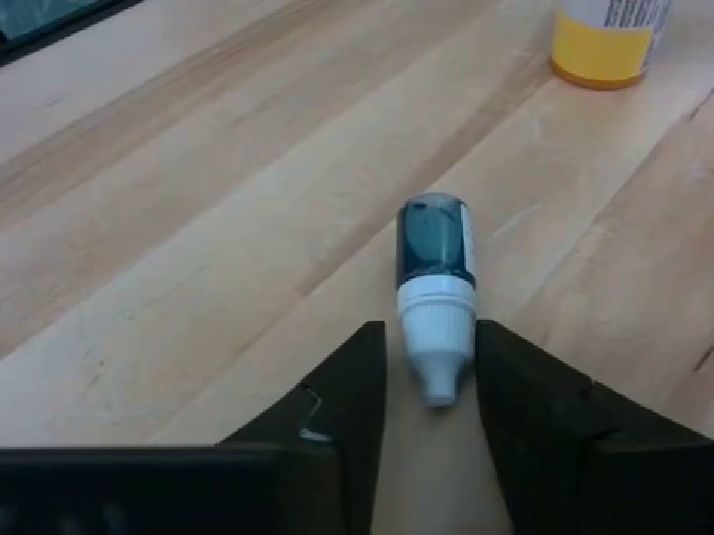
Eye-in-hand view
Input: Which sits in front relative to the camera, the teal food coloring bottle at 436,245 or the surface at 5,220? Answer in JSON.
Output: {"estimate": "teal food coloring bottle at 436,245"}
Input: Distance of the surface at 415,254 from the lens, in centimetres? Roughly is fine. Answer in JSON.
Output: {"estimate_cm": 11}
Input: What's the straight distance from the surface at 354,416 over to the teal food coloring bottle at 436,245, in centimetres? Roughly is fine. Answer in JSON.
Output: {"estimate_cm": 5}
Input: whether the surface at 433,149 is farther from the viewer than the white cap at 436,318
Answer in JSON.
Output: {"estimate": true}
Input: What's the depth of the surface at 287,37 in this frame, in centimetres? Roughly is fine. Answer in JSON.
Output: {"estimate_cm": 20}
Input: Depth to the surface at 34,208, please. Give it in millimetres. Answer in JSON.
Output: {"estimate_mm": 156}
